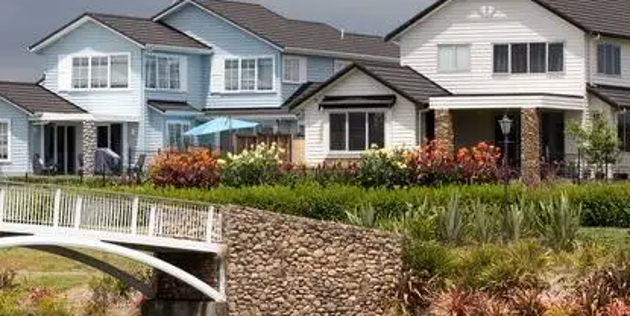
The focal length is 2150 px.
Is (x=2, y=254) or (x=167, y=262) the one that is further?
(x=2, y=254)

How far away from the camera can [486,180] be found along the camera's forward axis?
68.4 metres

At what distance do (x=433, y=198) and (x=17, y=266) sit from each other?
12731 mm

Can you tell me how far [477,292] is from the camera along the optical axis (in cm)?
5350

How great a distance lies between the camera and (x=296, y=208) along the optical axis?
6574 cm

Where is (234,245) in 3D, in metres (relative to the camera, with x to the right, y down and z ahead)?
(-1.98, 2.15, 52.86)

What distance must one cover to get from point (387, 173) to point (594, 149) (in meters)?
12.9

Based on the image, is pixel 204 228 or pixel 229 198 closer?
pixel 204 228

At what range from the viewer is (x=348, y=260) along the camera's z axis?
2129 inches

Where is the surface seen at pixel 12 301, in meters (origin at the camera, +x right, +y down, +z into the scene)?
(-8.10, 3.85, 57.58)

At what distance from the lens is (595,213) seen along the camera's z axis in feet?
208

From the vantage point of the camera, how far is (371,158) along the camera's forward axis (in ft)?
226

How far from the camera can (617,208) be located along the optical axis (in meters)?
63.1

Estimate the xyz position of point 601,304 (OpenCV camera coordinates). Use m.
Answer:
(6.88, 3.51, 51.66)

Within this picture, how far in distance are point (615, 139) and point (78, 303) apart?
90.5 ft

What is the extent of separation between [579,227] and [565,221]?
8.15 ft

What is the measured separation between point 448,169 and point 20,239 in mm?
21831

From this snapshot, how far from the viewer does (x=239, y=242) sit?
174 ft

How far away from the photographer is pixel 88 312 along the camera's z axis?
56914mm

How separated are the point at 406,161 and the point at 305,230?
51.2ft

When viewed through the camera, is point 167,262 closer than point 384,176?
Yes
